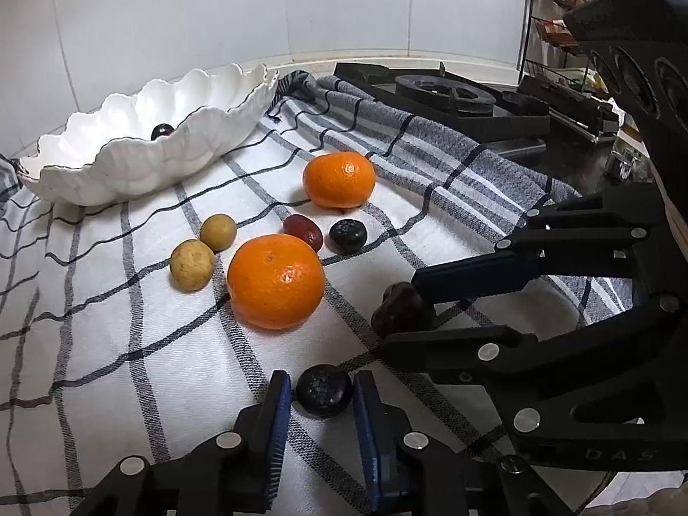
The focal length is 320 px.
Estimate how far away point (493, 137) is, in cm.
23.7
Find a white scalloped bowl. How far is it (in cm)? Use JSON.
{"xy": [103, 159], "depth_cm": 16.5}
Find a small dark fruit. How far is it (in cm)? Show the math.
Location: (323, 387)
Edges: (323, 364), (323, 417)
Size in pixels = 417 - 364 = 53 px
True size ≈ 2.1 cm
Depth = focal length * true size / size in pixels = 320 * 2.1 / 53 = 12.7 cm
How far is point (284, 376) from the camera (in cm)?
11.4
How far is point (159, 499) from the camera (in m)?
0.062
